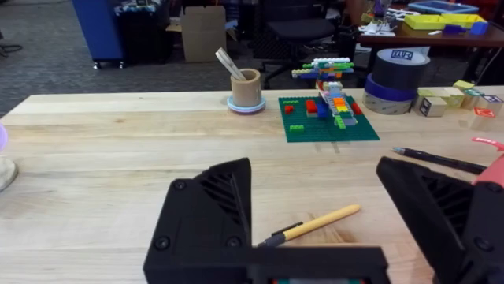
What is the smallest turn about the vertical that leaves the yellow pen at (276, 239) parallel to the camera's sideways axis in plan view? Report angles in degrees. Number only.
24
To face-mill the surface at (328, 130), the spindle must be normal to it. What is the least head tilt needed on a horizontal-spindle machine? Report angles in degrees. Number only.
84
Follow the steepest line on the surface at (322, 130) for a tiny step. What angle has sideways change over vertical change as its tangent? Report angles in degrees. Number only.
86
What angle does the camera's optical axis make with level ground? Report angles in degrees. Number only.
36
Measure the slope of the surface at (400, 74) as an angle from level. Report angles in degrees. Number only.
89
